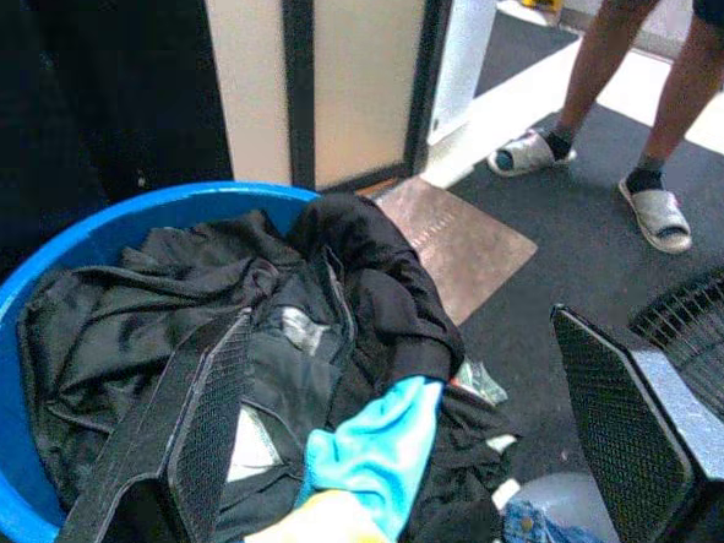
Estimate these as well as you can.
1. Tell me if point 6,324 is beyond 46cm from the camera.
no
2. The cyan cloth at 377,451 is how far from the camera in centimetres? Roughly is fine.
28cm
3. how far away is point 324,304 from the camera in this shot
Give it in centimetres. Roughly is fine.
43cm
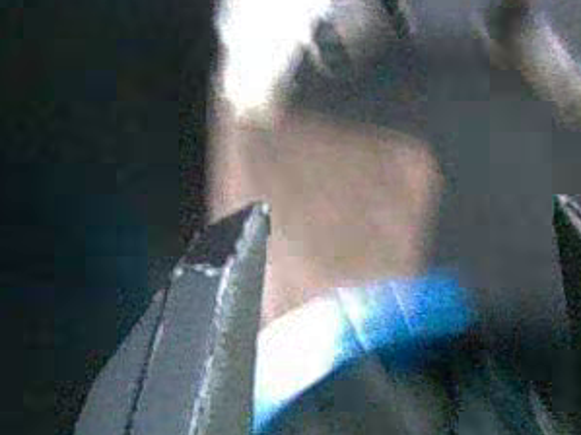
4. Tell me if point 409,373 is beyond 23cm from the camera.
yes
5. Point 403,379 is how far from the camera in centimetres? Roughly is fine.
42cm
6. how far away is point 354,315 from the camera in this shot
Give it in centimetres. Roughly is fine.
39cm
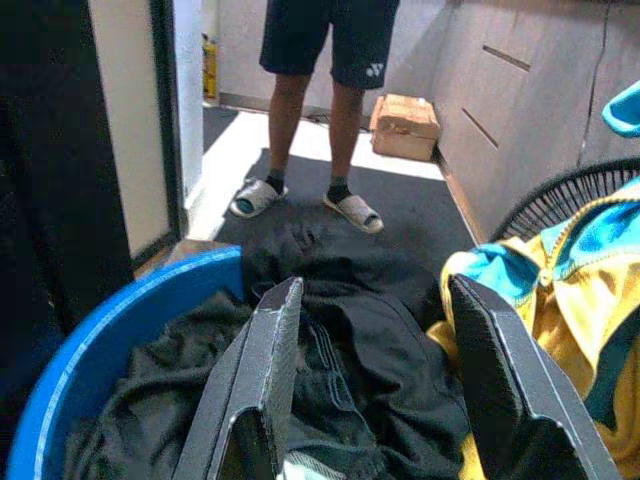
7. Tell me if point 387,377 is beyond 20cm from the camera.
yes
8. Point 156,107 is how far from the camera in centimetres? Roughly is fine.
98cm
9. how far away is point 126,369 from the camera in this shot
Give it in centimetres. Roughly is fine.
29cm
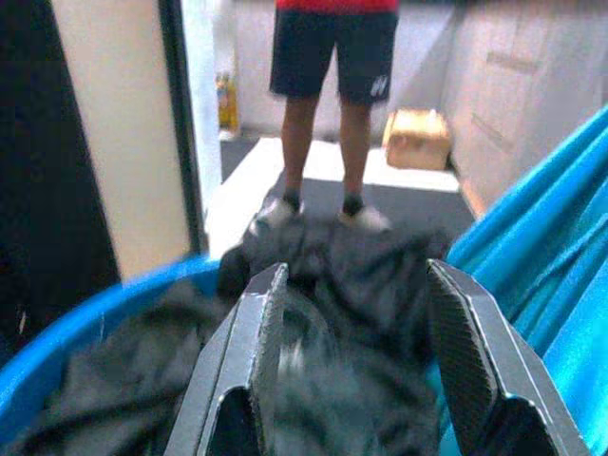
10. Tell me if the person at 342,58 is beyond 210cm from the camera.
no
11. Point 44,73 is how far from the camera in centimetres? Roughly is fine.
28cm
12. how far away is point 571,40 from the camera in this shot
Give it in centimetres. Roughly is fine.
102cm
